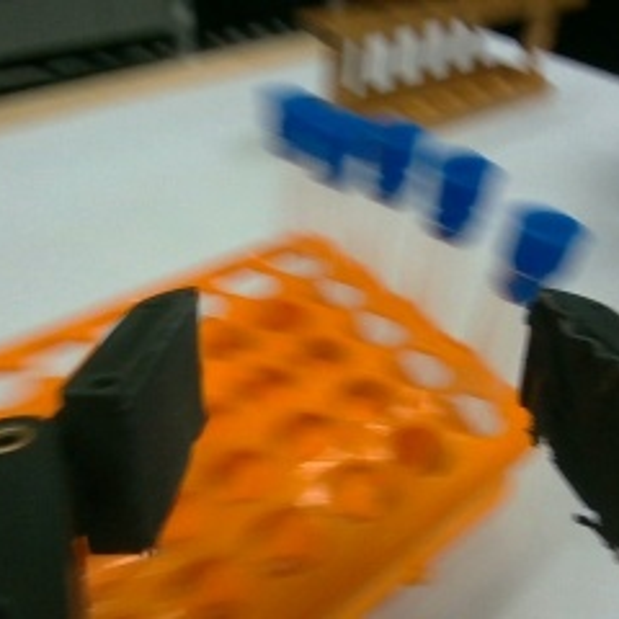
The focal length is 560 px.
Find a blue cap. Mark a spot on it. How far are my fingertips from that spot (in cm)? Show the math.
Where the fingertips would meet: at (359, 348), depth ≈ 11.4 cm
Blue cap: at (465, 168), depth ≈ 14.0 cm
Ahead = object depth - fingertip depth = 14.0 - 11.4 = 2.6 cm
Right of the fingertips ≈ 2.9 cm
Down from the fingertips ≈ -4.3 cm
Total distance = √(ahead² + right² + down²) = √(2.6² + 2.9² + (-4.3)²) = 5.8 cm
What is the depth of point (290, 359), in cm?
18.2
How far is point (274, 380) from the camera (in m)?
0.18
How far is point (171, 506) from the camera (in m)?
0.08
